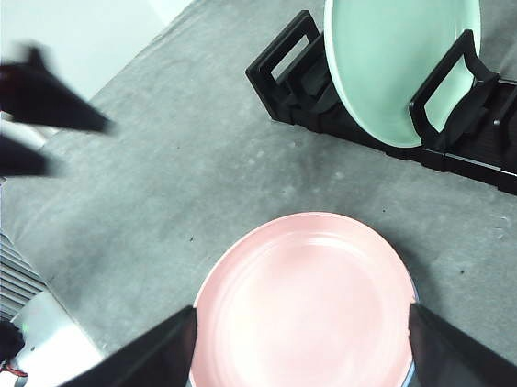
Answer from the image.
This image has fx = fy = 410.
Prompt: What lateral offset separates the pale green plate at (384, 45) from the gripper's fingertips? No need to be exact. Don't use digits.
Response: right seventy-six millimetres

Prompt: To get my fingers lined up with the black rack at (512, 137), which way and how far do I move sideways? No need to be exact. Don't use digits.
Response: right one hundred eighty-six millimetres

Prompt: Forward distance along the gripper's axis, fingertips to the pink plate at (303, 358)? No need to be exact. Don't use digits.
Response: one hundred seventy-six millimetres

Prompt: Estimate how much forward motion is left before the fingertips draw level with the black rack. No need to be exact. Don't use digits.
Response: two hundred sixty-four millimetres

